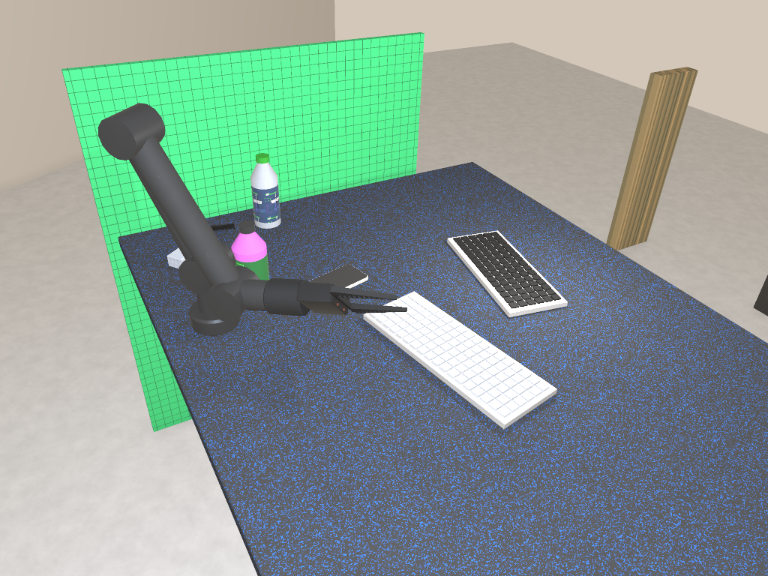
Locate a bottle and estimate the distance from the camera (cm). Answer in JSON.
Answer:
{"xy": [265, 193], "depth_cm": 144.6}

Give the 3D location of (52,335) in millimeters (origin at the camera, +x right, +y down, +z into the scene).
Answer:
(-1369, 196, 2614)

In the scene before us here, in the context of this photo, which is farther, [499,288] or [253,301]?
[499,288]

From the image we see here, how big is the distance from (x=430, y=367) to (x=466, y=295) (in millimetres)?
251

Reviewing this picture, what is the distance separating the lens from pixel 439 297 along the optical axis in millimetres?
1283

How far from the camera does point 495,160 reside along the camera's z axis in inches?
167.64

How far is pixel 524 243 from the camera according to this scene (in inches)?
58.01

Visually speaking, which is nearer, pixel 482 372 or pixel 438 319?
pixel 482 372

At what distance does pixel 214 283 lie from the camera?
1.08 meters

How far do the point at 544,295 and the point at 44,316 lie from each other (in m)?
2.29

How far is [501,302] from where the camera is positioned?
1252mm

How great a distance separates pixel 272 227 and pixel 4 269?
2154 mm

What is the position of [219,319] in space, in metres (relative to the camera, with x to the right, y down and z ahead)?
(-0.285, 0.054, 1.099)

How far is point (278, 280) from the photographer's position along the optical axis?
1071 millimetres

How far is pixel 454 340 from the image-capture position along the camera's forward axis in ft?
3.75

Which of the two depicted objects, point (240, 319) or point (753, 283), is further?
point (753, 283)

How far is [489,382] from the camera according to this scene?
1054 millimetres

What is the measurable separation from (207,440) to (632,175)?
269.1cm
